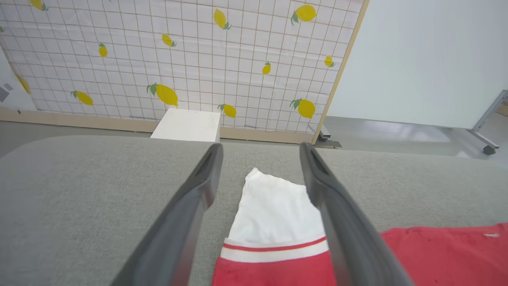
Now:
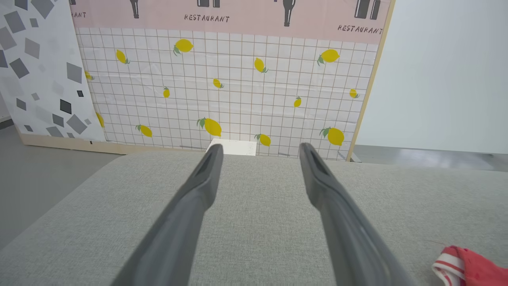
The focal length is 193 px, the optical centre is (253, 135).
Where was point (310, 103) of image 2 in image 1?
[280, 71]
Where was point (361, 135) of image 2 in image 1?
[332, 107]
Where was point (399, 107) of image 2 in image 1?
[373, 78]
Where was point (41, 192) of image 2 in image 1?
out of view
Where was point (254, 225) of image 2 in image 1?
hidden
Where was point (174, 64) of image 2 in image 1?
[108, 13]
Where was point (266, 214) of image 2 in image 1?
[199, 244]
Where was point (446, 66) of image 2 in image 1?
[426, 36]
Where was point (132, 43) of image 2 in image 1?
out of view
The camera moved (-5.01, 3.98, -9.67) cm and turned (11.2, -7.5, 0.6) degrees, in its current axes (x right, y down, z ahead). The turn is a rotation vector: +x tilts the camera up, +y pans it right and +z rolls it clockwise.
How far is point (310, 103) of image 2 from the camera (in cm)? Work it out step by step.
Same point in image 1: (280, 71)
Lens distortion: small
Without the rotation = (280, 71) rotated by (-11.2, 7.5, -0.6) degrees = (304, 109)
Parallax in x = 304 - 310 = -6 px, too small to triangulate
Depth by eye ~ 87.6 cm
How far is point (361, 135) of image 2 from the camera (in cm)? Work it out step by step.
Same point in image 1: (332, 107)
Lens distortion: small
Without the rotation = (332, 107) rotated by (-11.2, 7.5, -0.6) degrees = (362, 143)
Parallax in y = 143 - 135 = 8 px, too small to triangulate
Depth by eye ~ 111.9 cm
